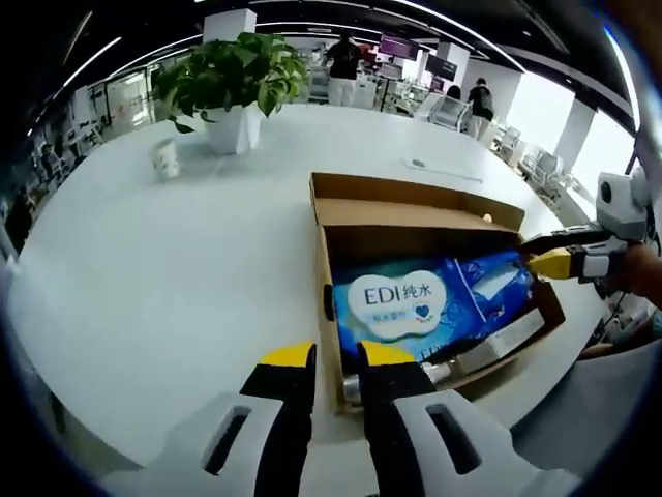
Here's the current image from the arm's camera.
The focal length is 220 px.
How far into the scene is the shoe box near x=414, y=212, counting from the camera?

312 mm

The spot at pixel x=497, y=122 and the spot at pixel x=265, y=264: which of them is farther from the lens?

The spot at pixel x=497, y=122

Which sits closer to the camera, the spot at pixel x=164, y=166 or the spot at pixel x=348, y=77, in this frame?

The spot at pixel x=164, y=166

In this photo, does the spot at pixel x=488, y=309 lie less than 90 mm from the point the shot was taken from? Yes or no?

No

